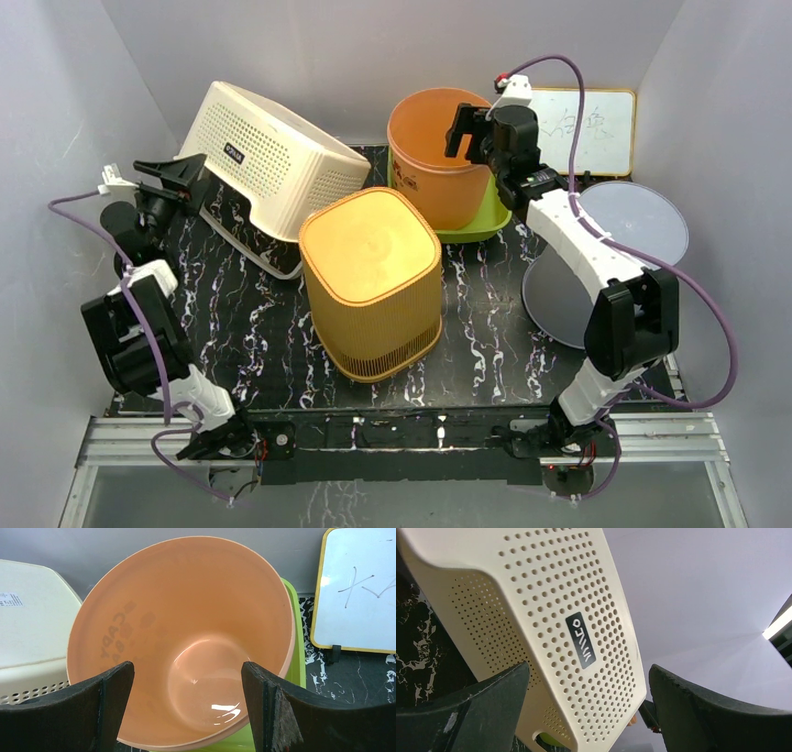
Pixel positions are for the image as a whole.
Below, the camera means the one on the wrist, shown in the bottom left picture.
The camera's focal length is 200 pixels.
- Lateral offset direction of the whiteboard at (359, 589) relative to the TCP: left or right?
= right
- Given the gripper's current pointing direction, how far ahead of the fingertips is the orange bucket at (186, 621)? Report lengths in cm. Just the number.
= 19.9
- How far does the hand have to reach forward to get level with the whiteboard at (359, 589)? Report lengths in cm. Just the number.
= 20.1
